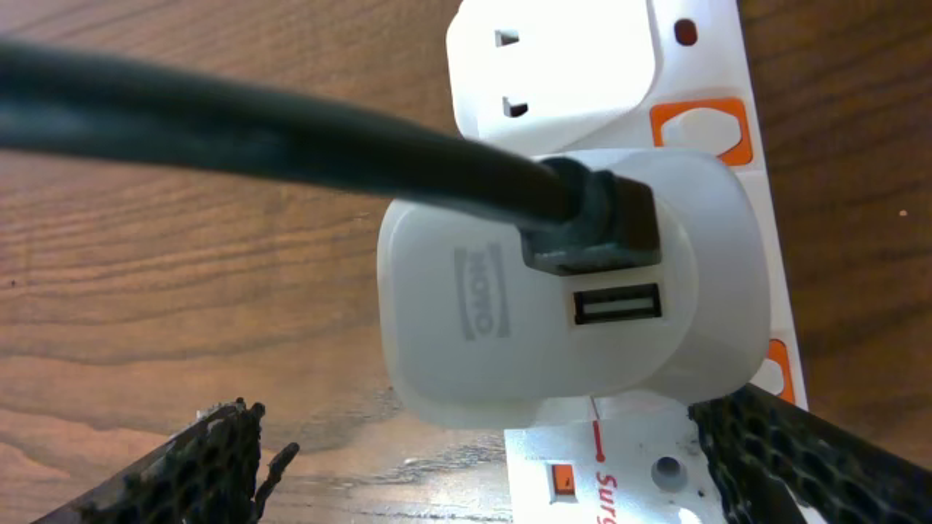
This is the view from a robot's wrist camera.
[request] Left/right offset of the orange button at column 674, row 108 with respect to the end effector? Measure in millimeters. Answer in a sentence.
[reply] Centering the tool tip on the orange button at column 674, row 108 calls for a sideways translation of 47 millimeters right.
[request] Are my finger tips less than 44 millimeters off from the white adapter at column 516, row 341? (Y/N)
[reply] Y
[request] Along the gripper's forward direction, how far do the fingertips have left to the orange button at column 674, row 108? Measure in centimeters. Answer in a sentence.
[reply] Looking down the gripper's axis, the fingertips are behind the orange button at column 674, row 108 by 3.8 centimeters.
